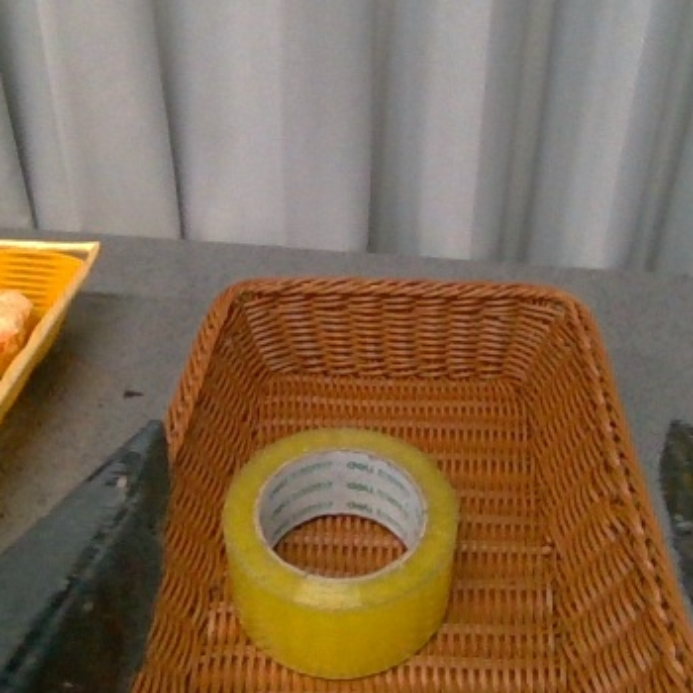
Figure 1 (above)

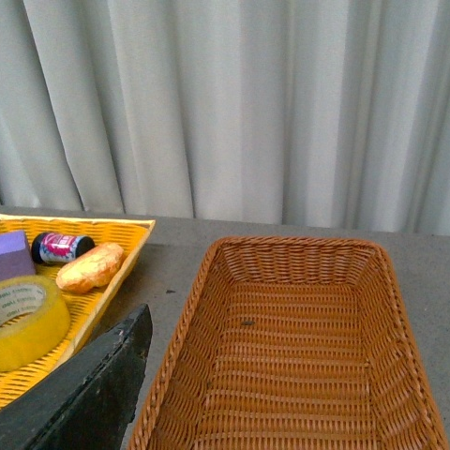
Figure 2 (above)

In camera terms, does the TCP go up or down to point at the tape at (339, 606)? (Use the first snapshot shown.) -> Down.
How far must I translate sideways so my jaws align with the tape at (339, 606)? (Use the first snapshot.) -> 0.3 inches left or so.
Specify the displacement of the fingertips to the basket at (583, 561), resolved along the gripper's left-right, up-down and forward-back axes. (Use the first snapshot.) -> About 4.4 inches right, 9.7 inches down and 7.1 inches forward.
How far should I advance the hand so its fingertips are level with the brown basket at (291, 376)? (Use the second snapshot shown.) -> 7.5 inches along the approach axis.
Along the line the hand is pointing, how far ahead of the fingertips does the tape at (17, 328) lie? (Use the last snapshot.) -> The tape at (17, 328): 8.7 inches.
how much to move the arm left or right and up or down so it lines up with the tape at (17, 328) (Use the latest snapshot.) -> Shift 11.2 inches left and 9.0 inches down.
